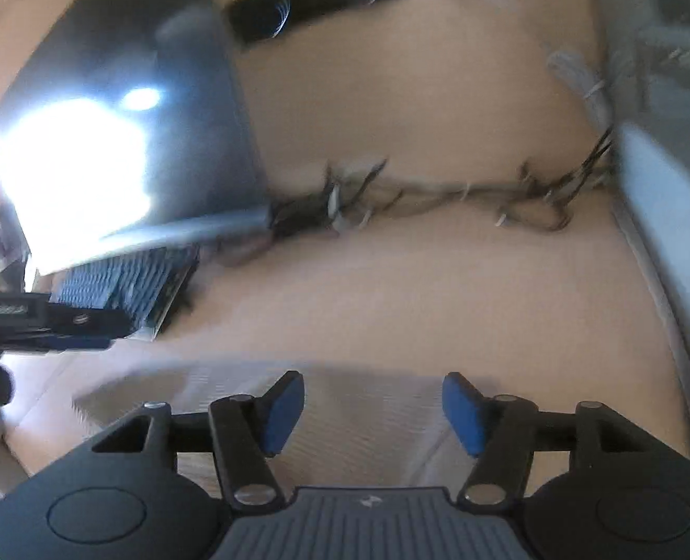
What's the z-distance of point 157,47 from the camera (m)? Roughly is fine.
about 0.33 meters
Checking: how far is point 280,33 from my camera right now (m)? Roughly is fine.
about 0.47 meters
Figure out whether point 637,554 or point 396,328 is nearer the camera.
point 637,554
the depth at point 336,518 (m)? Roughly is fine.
about 0.05 meters
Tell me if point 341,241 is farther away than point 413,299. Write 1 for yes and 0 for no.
1
